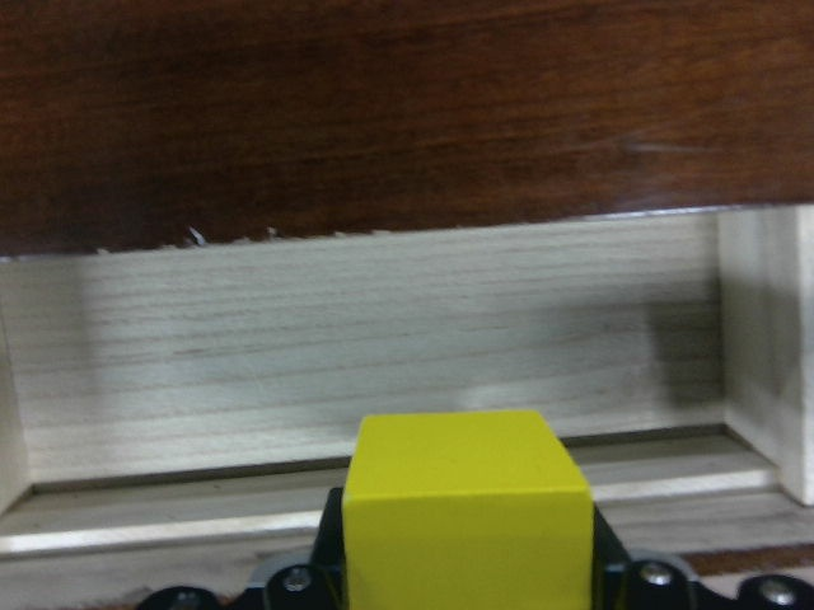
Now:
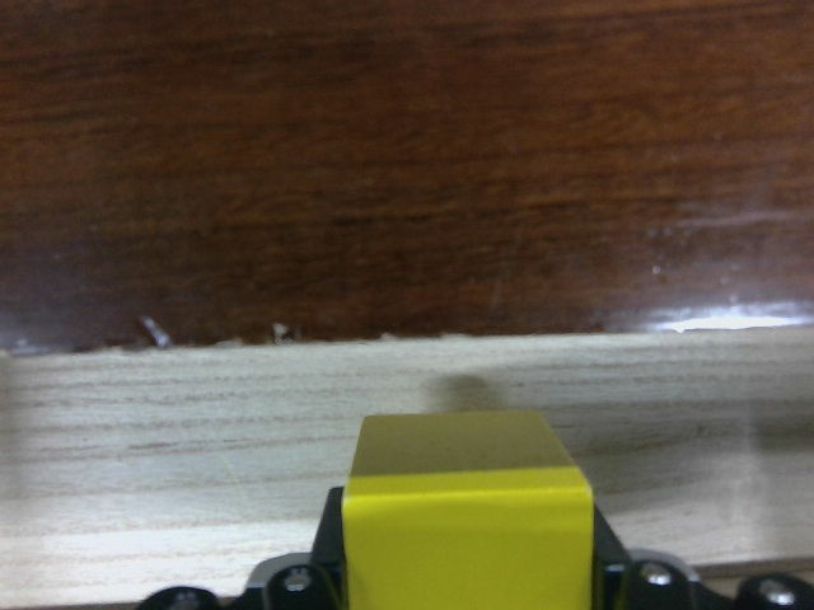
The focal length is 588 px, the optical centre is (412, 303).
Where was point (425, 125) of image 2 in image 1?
[355, 98]
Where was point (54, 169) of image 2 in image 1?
[128, 136]
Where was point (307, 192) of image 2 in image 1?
[283, 144]
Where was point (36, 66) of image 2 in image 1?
[114, 72]
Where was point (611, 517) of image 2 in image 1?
[541, 397]
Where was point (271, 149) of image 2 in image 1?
[260, 117]
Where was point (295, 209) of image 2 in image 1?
[277, 154]
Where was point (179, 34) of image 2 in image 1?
[200, 48]
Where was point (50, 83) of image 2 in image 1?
[123, 82]
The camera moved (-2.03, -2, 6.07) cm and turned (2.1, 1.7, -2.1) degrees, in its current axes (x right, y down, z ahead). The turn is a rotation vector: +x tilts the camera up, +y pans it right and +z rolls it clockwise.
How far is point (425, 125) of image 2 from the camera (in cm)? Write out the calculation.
In image 1: (355, 98)
Lens distortion: small
Without the rotation = (355, 98) rotated by (-2.1, -1.7, 2.1) degrees = (345, 119)
Shift in x = 345 - 425 = -80 px
Pixels from centre = 345 - 412 = -67 px
Depth = (focal length · move right - pixels from centre · move ahead) / shift = (588 · (-2.03) - (-67) · 6.07) / (-80) = (-1193.64 - (-406.69)) / (-80) = -786.95 / (-80) = 9.8 cm
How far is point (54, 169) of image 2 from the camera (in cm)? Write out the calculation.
In image 1: (128, 136)
Lens distortion: small
Without the rotation = (128, 136) rotated by (-2.1, -1.7, 2.1) degrees = (115, 146)
Shift in x = 115 - 54 = 61 px
Pixels from centre = 115 - 412 = -297 px
Depth = (focal length · move right - pixels from centre · move ahead) / shift = (588 · (-2.03) - (-297) · 6.07) / 61 = (-1193.64 - (-1802.79)) / 61 = 609.15 / 61 = 10.0 cm
